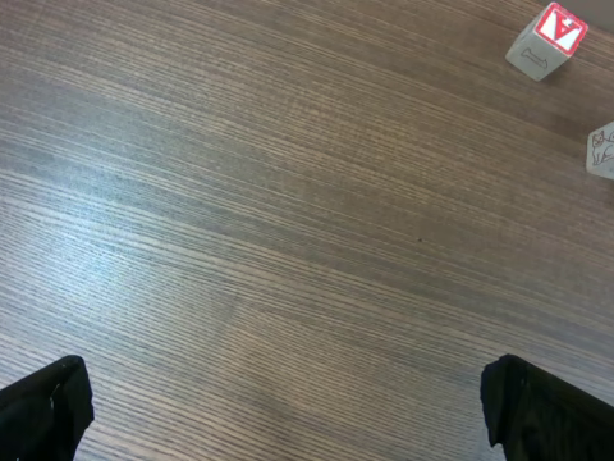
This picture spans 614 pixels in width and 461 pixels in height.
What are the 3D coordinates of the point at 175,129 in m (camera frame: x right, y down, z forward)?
(-0.080, -0.061, 0.250)

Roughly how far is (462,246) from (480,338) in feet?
0.186

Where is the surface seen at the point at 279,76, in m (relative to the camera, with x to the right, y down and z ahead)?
(-0.018, -0.099, 0.267)

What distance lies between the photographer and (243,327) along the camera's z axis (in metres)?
0.233

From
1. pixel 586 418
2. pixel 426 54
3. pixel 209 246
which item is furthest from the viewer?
pixel 426 54

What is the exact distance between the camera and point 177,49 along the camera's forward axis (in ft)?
0.855

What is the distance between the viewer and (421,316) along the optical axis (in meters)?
0.249

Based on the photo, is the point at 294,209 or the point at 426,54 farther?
the point at 426,54

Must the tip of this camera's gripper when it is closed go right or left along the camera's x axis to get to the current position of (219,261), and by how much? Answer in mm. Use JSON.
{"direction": "left", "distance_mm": 47}

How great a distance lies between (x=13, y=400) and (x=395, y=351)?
0.206 m

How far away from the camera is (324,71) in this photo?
0.273m

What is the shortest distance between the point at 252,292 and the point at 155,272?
0.183ft

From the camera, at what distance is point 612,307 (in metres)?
0.270

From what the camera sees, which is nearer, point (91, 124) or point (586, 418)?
point (586, 418)

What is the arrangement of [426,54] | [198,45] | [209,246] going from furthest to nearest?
[426,54] → [198,45] → [209,246]

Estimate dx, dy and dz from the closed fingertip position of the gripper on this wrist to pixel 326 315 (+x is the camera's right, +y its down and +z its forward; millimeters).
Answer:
(15, 15, 146)

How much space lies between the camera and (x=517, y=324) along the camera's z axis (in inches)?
10.14

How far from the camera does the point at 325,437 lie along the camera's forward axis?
22.7 cm

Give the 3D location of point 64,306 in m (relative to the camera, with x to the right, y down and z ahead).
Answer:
(-0.132, 0.041, 0.221)

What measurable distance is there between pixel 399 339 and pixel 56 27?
28.4cm

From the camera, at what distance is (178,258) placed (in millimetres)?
235

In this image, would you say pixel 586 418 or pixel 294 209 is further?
pixel 294 209

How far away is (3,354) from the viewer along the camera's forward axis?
0.211 metres

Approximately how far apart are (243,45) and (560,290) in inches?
10.11

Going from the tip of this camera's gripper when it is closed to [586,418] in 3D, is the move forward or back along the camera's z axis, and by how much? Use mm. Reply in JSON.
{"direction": "back", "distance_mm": 28}

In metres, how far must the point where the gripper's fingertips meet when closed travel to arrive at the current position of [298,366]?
0.144

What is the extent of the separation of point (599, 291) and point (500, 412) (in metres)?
0.230
